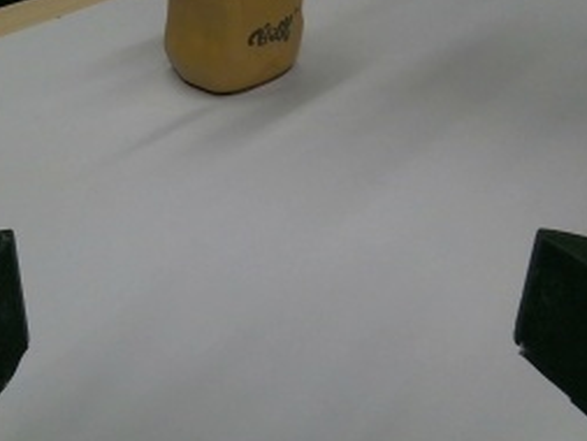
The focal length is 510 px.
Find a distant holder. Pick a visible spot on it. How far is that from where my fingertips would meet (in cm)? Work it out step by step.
Where the fingertips would meet: pixel (281, 255), depth ≈ 11.2 cm
Distant holder: pixel (235, 31), depth ≈ 26.9 cm
Ahead = object depth - fingertip depth = 26.9 - 11.2 = 15.7 cm
Right of the fingertips ≈ -1.1 cm
Down from the fingertips ≈ -11.7 cm
Distance = √(ahead² + right² + down²) = √(15.7² + (-1.1)² + (-11.7)²) = 19.6 cm
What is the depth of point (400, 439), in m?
0.158
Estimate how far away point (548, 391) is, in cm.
17.0
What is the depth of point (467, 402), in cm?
16.7
